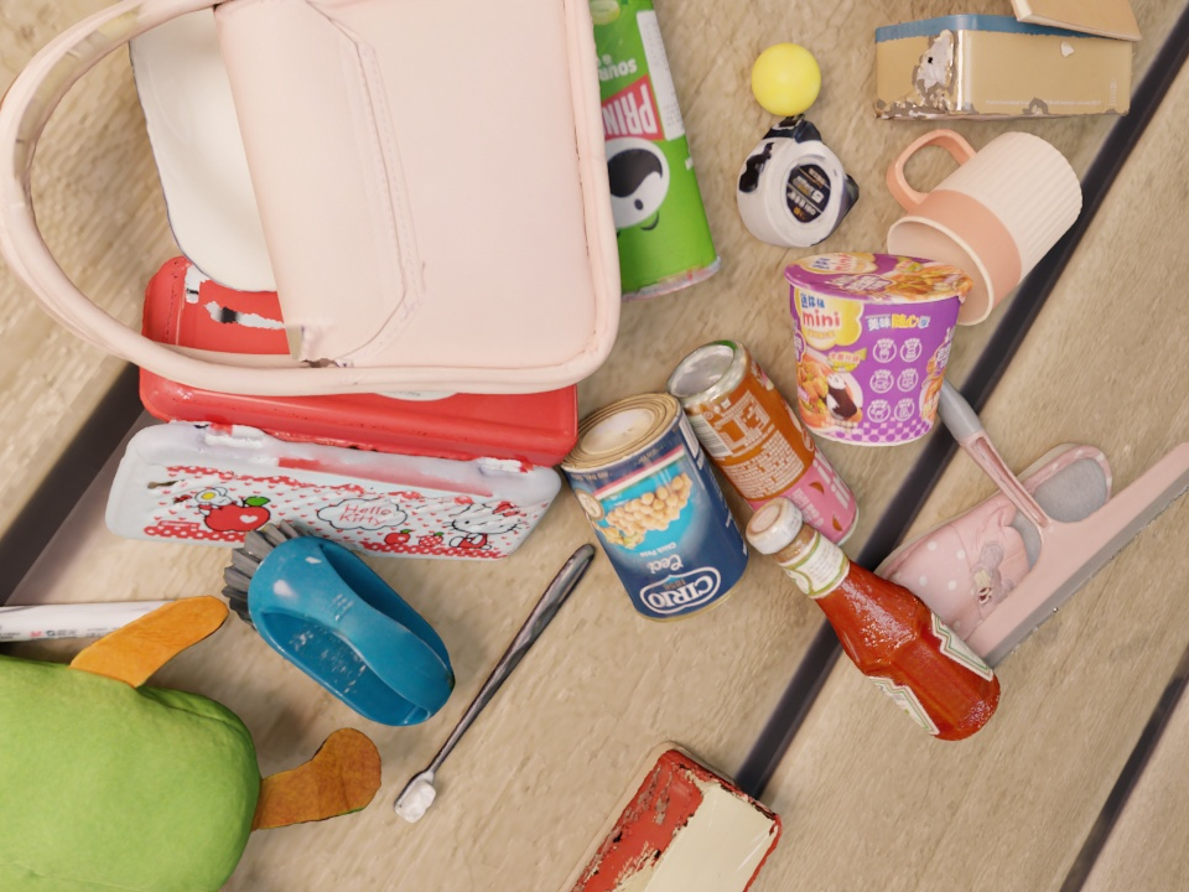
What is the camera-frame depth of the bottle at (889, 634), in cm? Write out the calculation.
Edges: (758, 509), (984, 725)
Real size parallel to the image plane ≈ 19.3 cm
Apparent size = sqrt((984 - 758)^2 + (725 - 509)^2) = 313 px
Focal length ≈ 1140 px
Distance = focal length * real size / apparent size = 1140 * 19.3 / 313 = 70.3 cm
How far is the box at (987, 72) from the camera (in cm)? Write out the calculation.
Edges: (874, 65), (1132, 65)
Real size parallel to the image plane ≈ 16.5 cm
Apparent size = 1132 - 874 = 258 px
Distance = focal length * real size / apparent size = 1140 * 16.5 / 258 = 72.9 cm
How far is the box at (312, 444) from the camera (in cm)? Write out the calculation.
Edges: (140, 373), (570, 451)
Real size parallel to the image plane ≈ 21.3 cm
Apparent size = sqrt((570 - 140)^2 + (451 - 373)^2) = 437 px
Distance = focal length * real size / apparent size = 1140 * 21.3 / 437 = 55.6 cm
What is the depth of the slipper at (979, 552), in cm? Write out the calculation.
Edges: (926, 605), (1091, 445)
Real size parallel to the image plane ≈ 17.1 cm
Apparent size = sqrt((1091 - 926)^2 + (605 - 445)^2) = 230 px
Distance = focal length * real size / apparent size = 1140 * 17.1 / 230 = 84.8 cm
